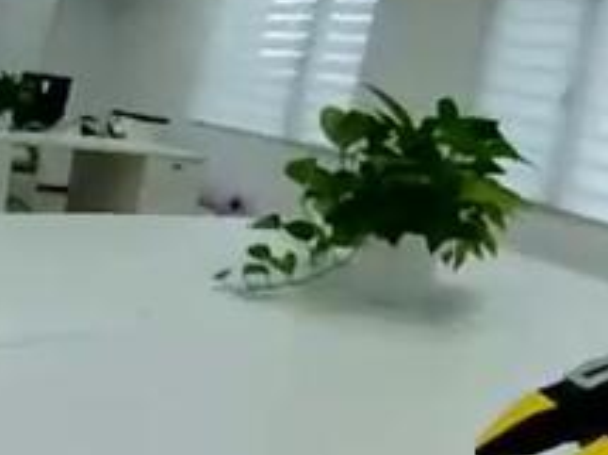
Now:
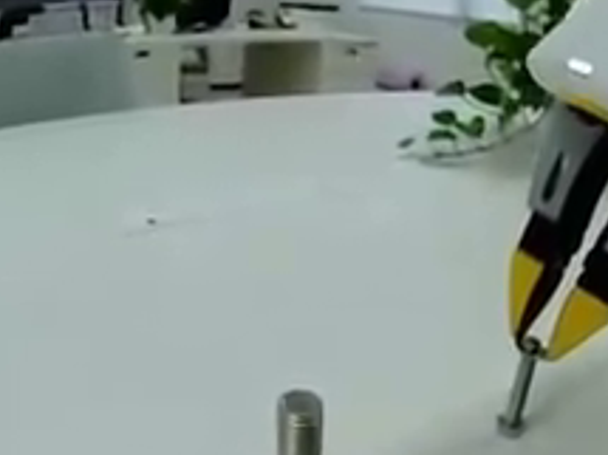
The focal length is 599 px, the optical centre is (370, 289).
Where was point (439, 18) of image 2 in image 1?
[264, 138]
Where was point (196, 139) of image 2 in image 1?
[26, 255]
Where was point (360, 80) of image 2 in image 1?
[182, 197]
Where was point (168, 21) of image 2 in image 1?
[5, 116]
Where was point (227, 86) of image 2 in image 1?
[53, 188]
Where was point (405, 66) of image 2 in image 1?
[228, 186]
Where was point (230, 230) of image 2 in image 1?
[57, 355]
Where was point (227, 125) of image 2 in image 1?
[55, 242]
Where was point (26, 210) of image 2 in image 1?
out of view
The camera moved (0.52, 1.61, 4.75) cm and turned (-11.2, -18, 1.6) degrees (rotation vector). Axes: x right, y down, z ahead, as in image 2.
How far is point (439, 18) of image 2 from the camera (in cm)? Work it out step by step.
Match in image 1: (264, 138)
Lens distortion: too large to triangulate
Estimated depth ~ 362.1 cm
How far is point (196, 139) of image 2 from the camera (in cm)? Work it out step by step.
Match in image 1: (26, 255)
Lens distortion: too large to triangulate
Estimated depth ~ 87.0 cm
